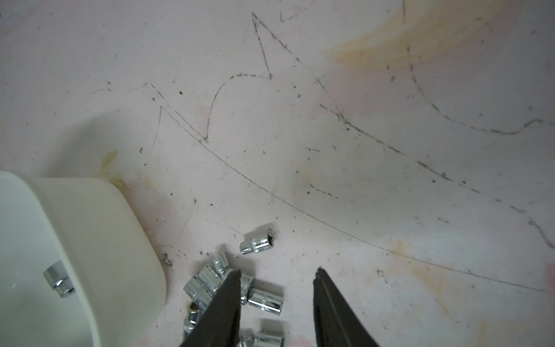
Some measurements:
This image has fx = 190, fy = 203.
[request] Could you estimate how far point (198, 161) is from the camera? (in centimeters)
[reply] 16.9 centimeters
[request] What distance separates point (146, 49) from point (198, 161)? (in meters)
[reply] 0.111 meters
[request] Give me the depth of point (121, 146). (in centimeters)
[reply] 19.2 centimeters
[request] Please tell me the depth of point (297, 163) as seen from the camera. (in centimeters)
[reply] 14.7 centimeters
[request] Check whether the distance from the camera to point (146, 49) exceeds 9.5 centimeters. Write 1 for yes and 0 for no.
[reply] 1
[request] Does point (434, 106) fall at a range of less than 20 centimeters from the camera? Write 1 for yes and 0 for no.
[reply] 1
